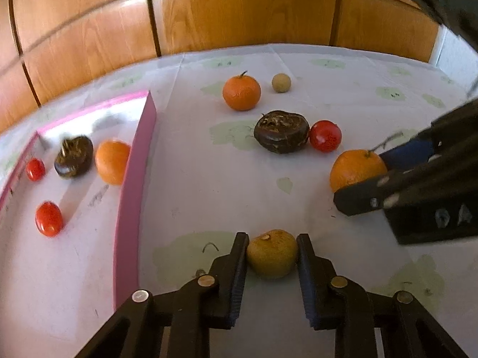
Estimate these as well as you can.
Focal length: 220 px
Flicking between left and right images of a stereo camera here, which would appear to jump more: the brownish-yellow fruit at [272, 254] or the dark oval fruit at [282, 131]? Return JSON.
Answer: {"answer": "the brownish-yellow fruit"}
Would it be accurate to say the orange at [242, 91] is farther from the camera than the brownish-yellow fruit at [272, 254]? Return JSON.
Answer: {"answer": "yes"}
